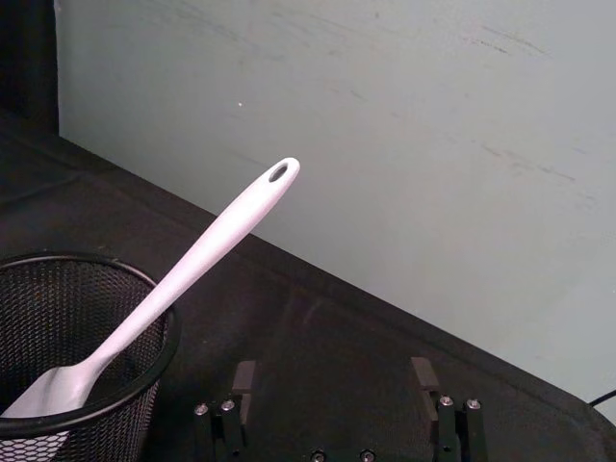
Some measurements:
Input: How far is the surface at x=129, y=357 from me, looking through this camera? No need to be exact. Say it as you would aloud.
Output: Twenty centimetres.
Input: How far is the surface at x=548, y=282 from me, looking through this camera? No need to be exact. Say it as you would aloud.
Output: Sixty-six centimetres.
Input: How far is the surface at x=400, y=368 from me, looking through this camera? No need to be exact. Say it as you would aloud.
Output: Thirty-four centimetres.
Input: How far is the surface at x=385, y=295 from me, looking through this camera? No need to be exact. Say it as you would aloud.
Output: Seventy-seven centimetres.
